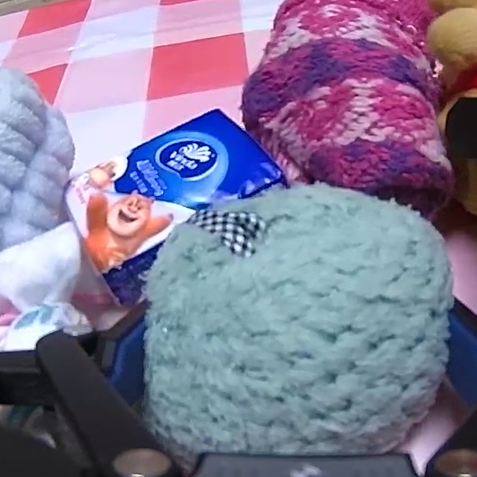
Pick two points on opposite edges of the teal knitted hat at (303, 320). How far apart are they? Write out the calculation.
Actual span: about 6.6 cm
Opposite edges: (147, 327), (447, 314)
Apparent span = sqrt((447 - 147)^2 + (327 - 314)^2) = 300 px
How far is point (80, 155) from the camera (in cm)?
23.3
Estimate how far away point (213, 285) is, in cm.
11.1
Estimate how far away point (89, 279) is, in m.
0.150
